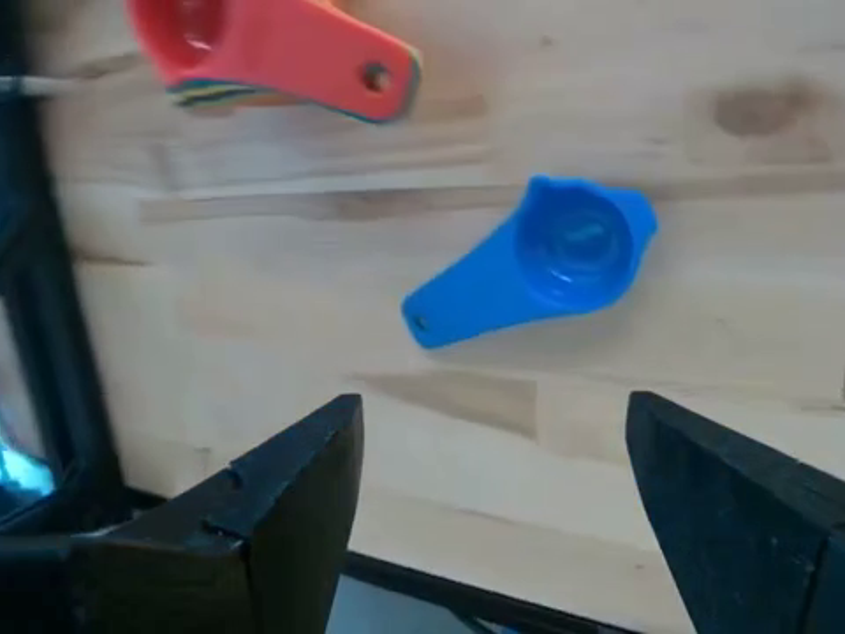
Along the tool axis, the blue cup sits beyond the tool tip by 145 mm.
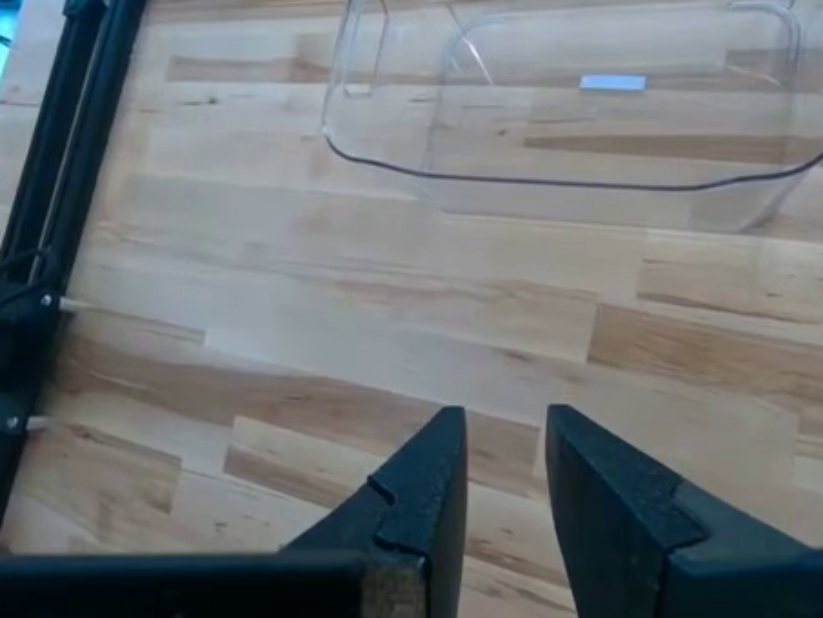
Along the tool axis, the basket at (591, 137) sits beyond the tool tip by 305 mm.
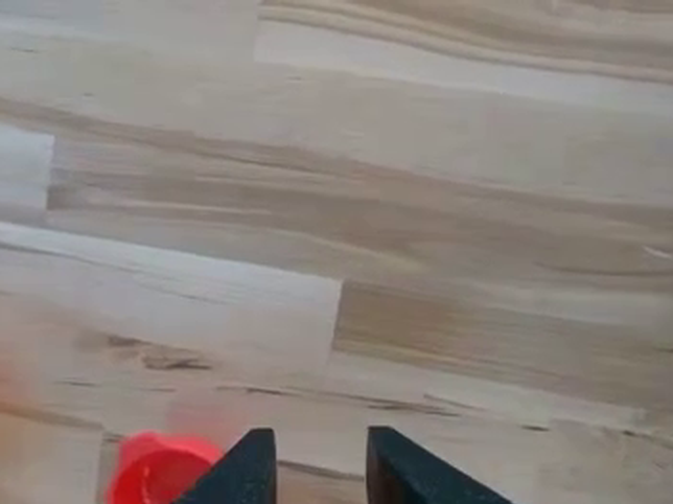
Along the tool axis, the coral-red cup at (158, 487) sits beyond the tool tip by 159 mm.
